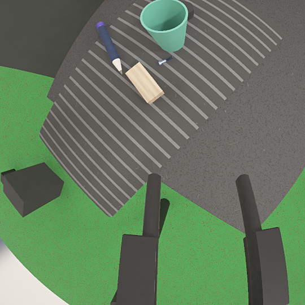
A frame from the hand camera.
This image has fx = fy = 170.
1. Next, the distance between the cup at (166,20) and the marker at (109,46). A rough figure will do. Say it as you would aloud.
Five inches
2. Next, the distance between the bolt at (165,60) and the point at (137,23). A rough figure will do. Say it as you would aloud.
Four inches
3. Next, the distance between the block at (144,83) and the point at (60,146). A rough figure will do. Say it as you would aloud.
Ten inches
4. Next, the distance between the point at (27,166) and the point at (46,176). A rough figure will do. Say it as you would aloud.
Twenty-one inches
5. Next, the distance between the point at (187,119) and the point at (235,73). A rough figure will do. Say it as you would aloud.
Five inches
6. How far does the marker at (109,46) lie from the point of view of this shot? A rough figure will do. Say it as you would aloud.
Ten inches
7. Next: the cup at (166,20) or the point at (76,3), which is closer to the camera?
The cup at (166,20)
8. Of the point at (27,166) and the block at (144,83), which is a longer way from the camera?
The point at (27,166)
